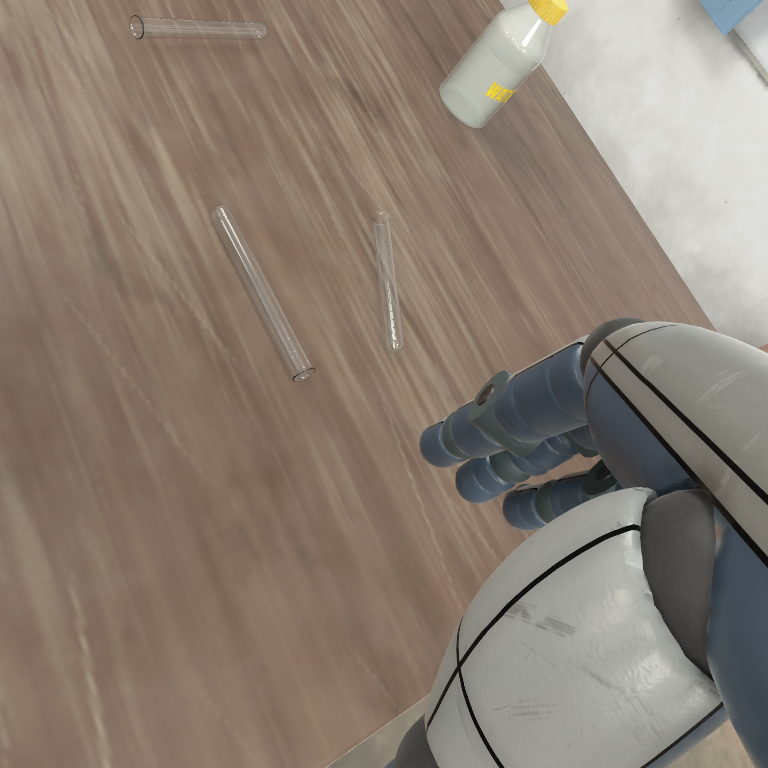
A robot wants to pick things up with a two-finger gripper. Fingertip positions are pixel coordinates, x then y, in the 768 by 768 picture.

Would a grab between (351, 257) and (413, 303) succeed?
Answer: Yes

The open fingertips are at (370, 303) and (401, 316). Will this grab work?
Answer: Yes

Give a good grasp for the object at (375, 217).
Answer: [[366, 276], [399, 288]]

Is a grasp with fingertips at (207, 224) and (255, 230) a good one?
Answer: No

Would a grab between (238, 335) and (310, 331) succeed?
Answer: Yes

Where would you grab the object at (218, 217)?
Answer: [[224, 280], [273, 284]]

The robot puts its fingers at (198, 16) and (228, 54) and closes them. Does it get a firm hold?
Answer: Yes

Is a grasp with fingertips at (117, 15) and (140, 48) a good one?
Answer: No

